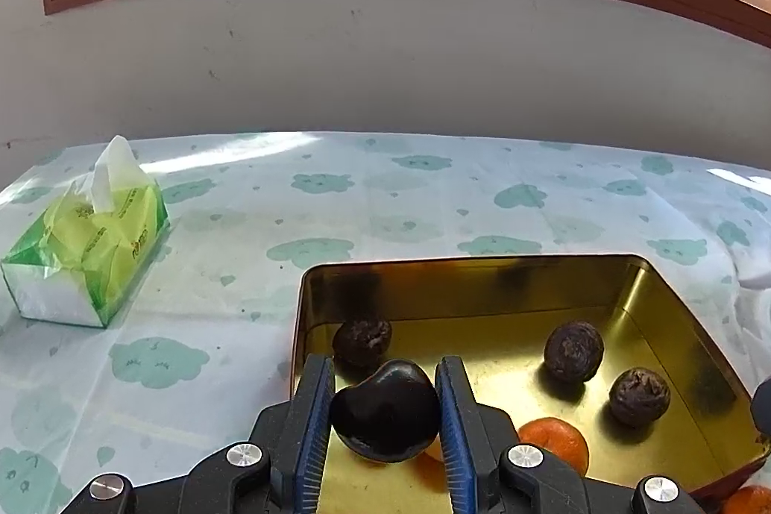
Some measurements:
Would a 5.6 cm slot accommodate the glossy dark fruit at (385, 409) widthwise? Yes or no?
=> yes
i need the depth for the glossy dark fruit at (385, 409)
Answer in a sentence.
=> The glossy dark fruit at (385, 409) lies at roughly 10.7 cm from the camera.
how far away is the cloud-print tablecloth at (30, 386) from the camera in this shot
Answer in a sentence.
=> Seen from the camera, the cloud-print tablecloth at (30, 386) lies at a depth of 23.0 cm.
